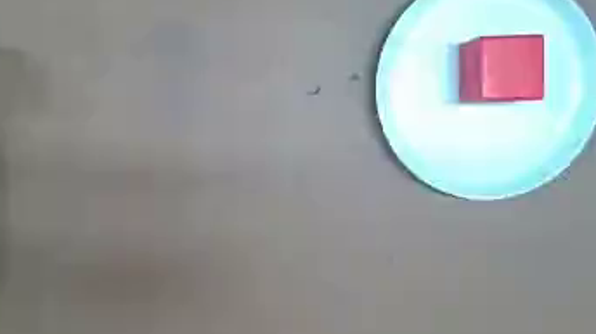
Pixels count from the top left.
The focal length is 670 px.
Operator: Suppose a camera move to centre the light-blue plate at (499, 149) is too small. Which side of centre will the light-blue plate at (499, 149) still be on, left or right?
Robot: Right.
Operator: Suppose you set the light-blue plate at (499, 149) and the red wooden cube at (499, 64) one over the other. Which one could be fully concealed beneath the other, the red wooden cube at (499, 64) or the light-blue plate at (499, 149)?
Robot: The red wooden cube.
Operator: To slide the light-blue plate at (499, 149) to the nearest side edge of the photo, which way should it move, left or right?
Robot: Right.
